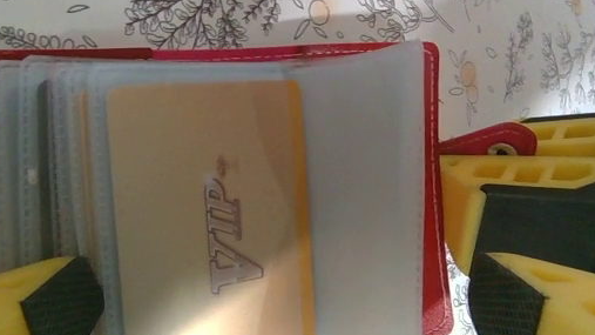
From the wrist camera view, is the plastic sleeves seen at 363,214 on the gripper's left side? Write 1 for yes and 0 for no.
0

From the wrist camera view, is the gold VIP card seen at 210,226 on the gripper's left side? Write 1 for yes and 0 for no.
1

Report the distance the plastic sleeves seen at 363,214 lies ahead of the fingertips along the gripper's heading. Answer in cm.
1.6 centimeters

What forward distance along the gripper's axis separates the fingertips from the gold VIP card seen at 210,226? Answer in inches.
0.4 inches

